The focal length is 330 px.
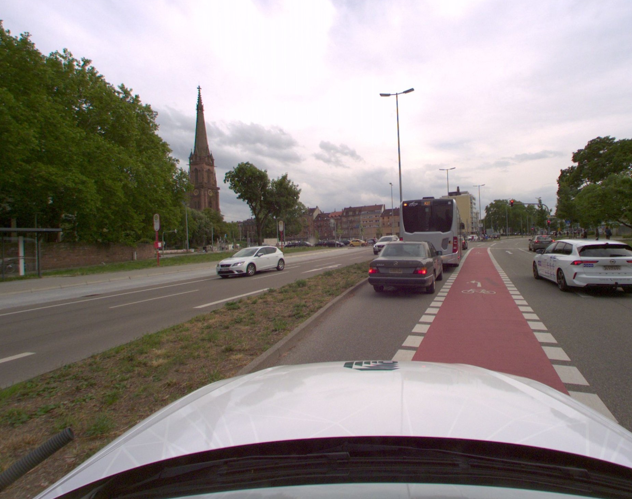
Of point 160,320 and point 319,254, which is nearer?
point 160,320

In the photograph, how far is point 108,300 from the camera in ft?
40.0

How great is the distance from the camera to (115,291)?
50.9 ft

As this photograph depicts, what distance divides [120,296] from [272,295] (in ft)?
23.1

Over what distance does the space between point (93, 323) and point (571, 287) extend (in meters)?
11.2

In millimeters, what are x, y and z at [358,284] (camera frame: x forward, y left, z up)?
(10076, -1345, -1044)

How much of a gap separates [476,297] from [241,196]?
3657 centimetres

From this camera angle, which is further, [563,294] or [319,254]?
[319,254]

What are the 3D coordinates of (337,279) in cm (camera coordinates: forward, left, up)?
(1177, -84, -103)

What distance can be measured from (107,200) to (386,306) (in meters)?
32.4

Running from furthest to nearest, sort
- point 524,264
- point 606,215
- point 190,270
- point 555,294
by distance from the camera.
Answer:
point 606,215, point 190,270, point 524,264, point 555,294

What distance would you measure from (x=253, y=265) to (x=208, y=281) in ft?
6.95

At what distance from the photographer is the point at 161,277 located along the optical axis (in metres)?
20.1

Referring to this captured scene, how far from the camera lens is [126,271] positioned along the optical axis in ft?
72.9

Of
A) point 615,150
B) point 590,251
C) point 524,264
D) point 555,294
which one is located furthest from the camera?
point 615,150

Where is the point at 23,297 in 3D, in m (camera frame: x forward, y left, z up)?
(14.94, 11.16, -1.78)

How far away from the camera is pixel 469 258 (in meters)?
21.4

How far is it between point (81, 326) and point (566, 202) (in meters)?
32.7

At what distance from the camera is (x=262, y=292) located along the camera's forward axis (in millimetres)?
9535

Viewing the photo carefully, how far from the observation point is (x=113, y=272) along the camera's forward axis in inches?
861

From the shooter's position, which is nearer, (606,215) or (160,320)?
(160,320)

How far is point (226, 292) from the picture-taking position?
11140 millimetres

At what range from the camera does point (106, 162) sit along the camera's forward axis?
2909 centimetres
